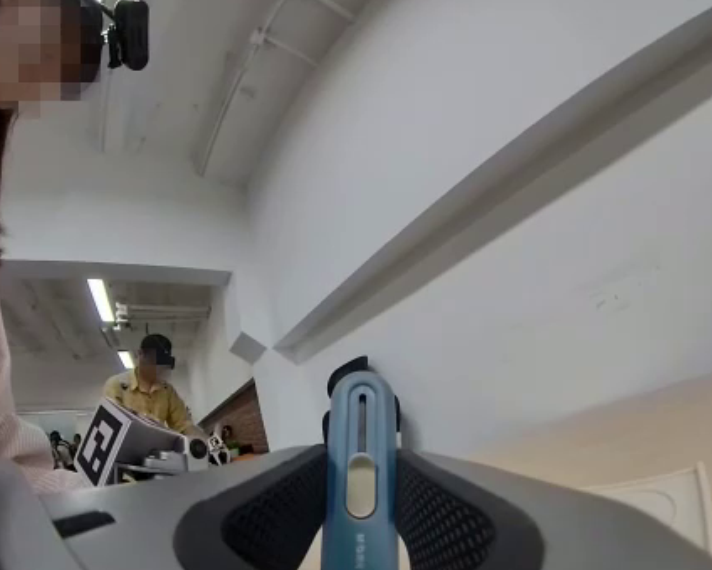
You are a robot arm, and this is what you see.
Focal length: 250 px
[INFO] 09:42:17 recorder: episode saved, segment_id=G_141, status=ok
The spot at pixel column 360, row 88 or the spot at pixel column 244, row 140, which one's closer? the spot at pixel column 360, row 88
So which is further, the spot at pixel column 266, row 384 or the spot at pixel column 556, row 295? the spot at pixel column 266, row 384
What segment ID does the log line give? G_141
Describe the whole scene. A gripper with dark textured pads holds a blue utility-knife-like tool with a cream slider in a room with white walls. In the background on the left, a person in a yellow shirt and dark cap stands near some equipment with a black and white marker on it. Part of another person is visible at the left edge, and there is a pale surface at the lower right.
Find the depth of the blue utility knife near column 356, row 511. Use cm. about 8 cm
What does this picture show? It shows a close view of a gripper holding a blue handheld tool in a white-walled room, with people in the background.
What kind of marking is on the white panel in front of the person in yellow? It has a black and white square marker pattern, like a fiducial tag.
